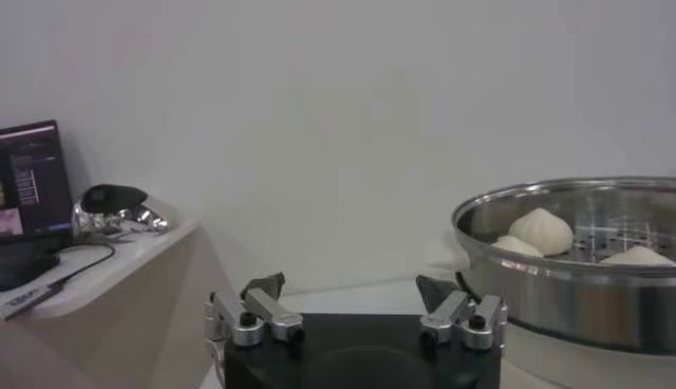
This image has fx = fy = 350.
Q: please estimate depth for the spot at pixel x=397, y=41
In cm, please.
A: 64.9 centimeters
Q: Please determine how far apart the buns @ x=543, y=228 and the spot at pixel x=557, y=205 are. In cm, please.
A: 6.6 centimeters
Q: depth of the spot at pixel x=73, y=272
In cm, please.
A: 51.1 centimeters
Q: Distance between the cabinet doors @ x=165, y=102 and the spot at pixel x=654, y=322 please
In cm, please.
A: cabinet doors not found
